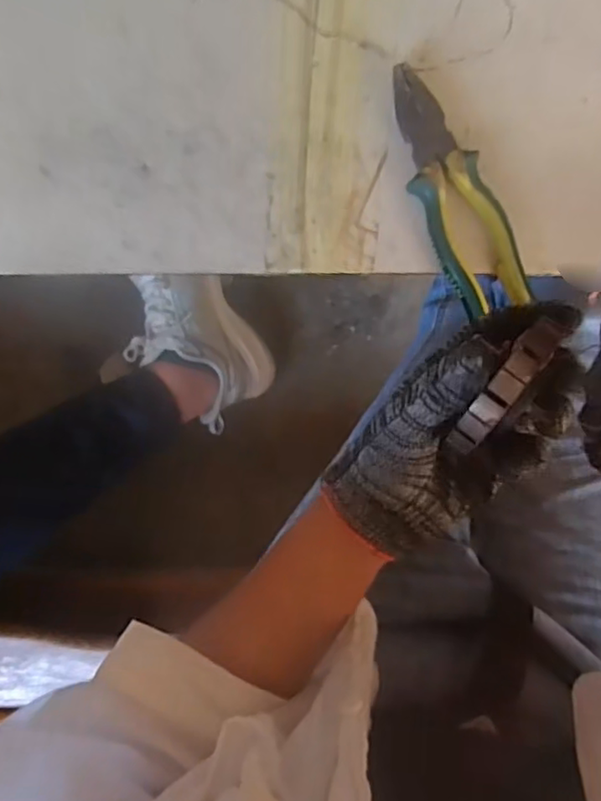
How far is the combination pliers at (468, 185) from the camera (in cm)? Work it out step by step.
Opposite edges: (393, 69), (489, 307)
Real size across the line of sight ≈ 17.9 cm
Size in the image = sqrt((489 - 393)^2 + (307 - 69)^2) = 257 px
Focal length ≈ 620 px
Distance = focal length * real size / size in the image = 620 * 17.9 / 257 = 43.2 cm
